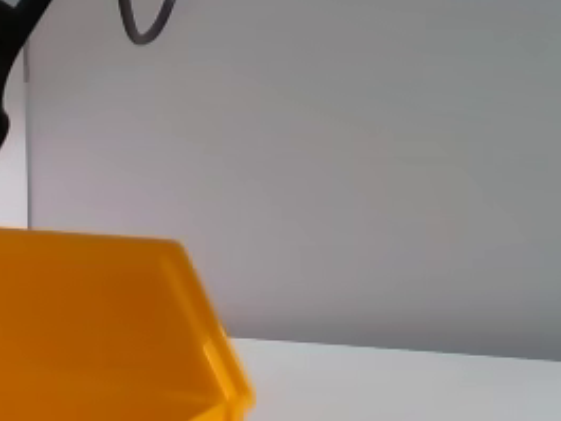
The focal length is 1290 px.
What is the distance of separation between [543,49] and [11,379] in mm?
392

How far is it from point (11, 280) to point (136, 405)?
79mm

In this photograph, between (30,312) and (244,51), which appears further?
(244,51)

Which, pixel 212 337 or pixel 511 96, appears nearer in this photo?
pixel 212 337

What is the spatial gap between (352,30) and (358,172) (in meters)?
0.092

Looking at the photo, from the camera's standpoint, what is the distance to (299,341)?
86.1 cm

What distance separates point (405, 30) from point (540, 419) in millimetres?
270

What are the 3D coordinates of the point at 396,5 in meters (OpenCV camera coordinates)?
(0.073, -0.130, 0.808)

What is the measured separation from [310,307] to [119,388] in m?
0.328

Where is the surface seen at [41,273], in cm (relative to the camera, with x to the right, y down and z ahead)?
(-9.8, 2.6, 55.4)

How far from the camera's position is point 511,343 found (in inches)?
32.33

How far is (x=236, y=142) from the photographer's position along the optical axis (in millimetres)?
855

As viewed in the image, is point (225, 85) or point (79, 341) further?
point (225, 85)

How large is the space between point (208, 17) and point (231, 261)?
16.2 cm

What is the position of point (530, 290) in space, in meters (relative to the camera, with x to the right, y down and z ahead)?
(0.158, 0.052, 0.812)

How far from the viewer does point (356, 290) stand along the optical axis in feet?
2.772

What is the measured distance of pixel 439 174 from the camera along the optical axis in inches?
32.17

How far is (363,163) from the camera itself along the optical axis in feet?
2.727

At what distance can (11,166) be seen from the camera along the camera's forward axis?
0.887 metres

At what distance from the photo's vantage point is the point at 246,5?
839 mm

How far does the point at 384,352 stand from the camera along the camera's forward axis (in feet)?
2.627
